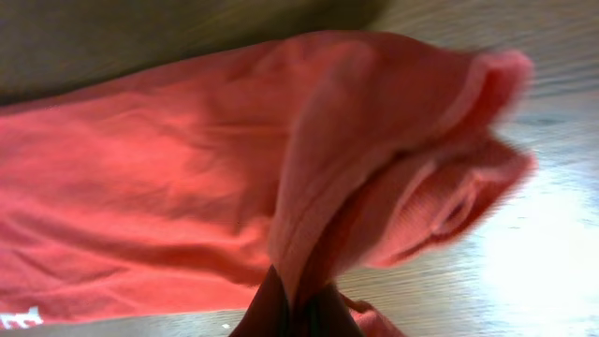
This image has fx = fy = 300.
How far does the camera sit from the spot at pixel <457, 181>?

~133mm.

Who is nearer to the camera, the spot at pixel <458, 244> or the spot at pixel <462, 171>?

The spot at pixel <462, 171>.

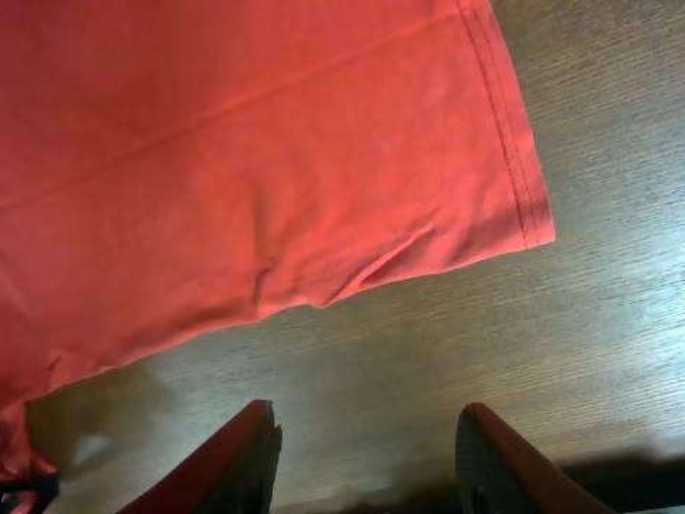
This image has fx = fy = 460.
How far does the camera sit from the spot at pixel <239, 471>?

~73mm.

